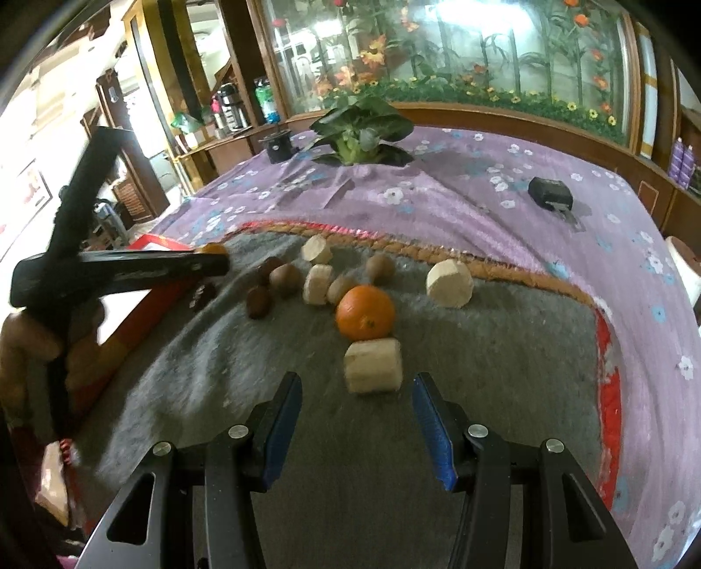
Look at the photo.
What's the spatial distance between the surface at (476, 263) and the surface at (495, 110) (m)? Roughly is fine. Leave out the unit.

1.12

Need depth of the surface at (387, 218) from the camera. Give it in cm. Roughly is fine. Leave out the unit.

25

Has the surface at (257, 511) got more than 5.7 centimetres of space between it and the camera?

yes

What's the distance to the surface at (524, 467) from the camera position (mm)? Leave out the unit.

56

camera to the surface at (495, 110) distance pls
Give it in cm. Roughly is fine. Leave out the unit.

78

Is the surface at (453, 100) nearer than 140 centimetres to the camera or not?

yes

